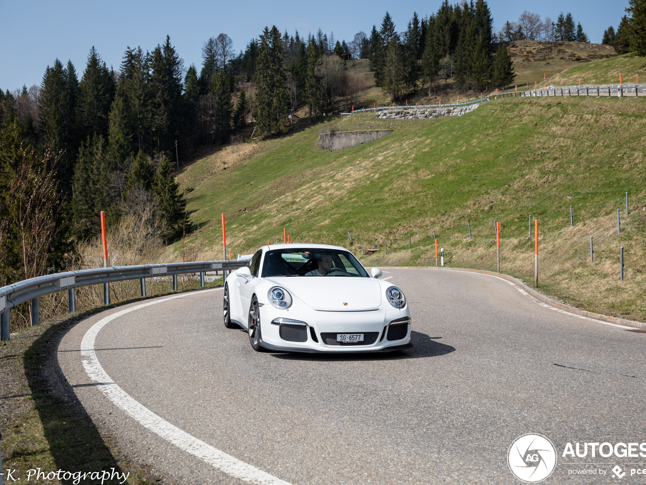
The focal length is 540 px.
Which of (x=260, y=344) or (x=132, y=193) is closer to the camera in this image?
(x=260, y=344)

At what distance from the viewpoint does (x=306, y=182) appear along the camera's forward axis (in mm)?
66391

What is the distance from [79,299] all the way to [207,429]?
14.2 metres

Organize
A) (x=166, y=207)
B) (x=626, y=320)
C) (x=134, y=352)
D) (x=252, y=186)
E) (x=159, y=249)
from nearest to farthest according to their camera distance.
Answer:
(x=134, y=352)
(x=626, y=320)
(x=159, y=249)
(x=166, y=207)
(x=252, y=186)

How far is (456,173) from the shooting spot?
48.8 metres

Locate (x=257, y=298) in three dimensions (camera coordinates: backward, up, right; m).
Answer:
(-7.05, -0.72, -0.85)

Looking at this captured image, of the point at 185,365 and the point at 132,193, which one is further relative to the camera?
the point at 132,193

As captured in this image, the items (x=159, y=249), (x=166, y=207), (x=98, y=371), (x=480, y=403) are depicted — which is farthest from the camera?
(x=166, y=207)

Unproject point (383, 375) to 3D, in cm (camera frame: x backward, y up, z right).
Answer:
(-577, -141, 64)

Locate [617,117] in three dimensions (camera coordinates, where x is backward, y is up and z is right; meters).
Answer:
(-44.64, 10.27, 24.23)

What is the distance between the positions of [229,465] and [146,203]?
5855 centimetres

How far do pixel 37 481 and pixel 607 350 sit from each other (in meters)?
6.74

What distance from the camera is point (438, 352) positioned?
275 inches

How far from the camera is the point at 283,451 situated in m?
3.65

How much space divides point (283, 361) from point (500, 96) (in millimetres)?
78933

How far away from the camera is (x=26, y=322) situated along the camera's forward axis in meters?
12.9

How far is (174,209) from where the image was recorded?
60963 millimetres

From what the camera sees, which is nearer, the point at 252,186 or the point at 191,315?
the point at 191,315

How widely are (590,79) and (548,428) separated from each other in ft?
253

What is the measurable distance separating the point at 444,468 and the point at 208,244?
169ft

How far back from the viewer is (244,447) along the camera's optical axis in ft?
12.2

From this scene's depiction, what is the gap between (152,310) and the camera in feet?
37.7

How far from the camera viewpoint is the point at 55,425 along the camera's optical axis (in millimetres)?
4089
